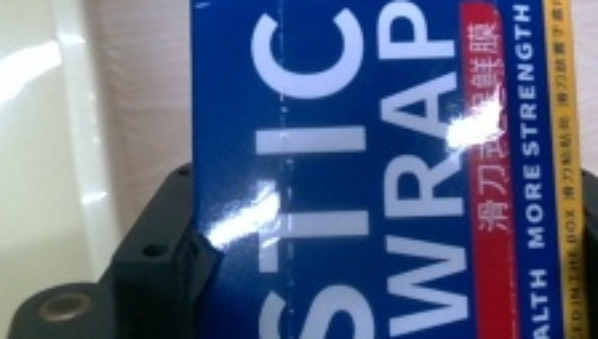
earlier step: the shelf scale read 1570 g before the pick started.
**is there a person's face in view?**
no, there's no face in view.

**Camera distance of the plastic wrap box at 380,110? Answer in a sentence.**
It's roughly 81 millimeters from the lens.

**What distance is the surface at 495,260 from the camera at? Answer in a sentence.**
The surface at 495,260 sits about 79 millimeters away.

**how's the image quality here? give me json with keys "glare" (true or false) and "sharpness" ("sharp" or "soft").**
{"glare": true, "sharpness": "soft"}

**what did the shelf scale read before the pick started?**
it read 1570 g.

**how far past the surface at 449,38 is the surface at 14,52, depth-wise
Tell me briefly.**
Estimated 217 millimeters.

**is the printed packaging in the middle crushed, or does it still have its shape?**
it still has its shape and doesn't look crushed.

